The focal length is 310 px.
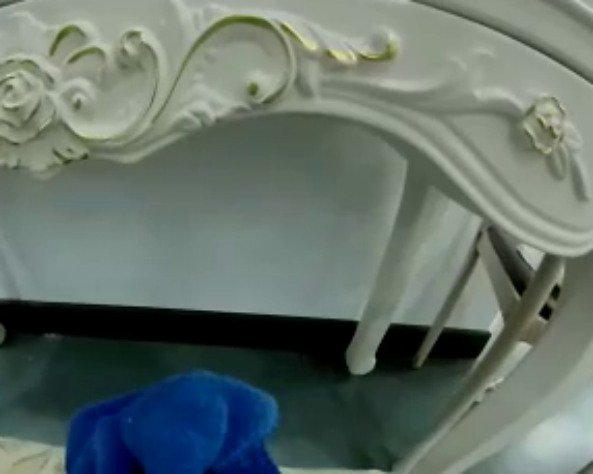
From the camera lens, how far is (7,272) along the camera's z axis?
526 mm

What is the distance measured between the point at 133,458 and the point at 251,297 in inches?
24.78

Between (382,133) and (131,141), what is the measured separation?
0.383 ft

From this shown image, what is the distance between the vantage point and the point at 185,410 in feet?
0.272

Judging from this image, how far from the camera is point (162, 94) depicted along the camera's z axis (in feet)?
0.418

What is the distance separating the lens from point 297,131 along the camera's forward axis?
57.8cm

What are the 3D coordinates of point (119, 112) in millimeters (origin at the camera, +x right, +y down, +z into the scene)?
(-74, -60, 126)

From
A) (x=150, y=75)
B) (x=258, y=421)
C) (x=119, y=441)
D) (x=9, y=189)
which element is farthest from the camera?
(x=9, y=189)

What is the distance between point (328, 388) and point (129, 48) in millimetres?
736

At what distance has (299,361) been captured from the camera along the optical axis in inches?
29.35

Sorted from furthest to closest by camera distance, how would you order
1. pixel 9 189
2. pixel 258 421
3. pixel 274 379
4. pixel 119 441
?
pixel 274 379 → pixel 9 189 → pixel 258 421 → pixel 119 441

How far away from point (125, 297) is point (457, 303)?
787 millimetres

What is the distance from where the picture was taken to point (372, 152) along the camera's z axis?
62.1 centimetres

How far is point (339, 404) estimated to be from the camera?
2.172 ft

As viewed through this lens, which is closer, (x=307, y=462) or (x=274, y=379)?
(x=307, y=462)

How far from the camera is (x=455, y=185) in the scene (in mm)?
168

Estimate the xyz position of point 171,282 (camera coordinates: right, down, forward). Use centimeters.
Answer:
(-26.7, 9.4, 63.9)

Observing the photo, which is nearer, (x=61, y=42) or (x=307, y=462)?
(x=61, y=42)

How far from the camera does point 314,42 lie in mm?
132

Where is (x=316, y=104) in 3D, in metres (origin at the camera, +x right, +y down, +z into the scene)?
(0.011, -0.058, 0.144)

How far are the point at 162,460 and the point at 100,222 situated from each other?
0.601 m

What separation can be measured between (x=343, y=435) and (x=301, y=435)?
0.303 feet
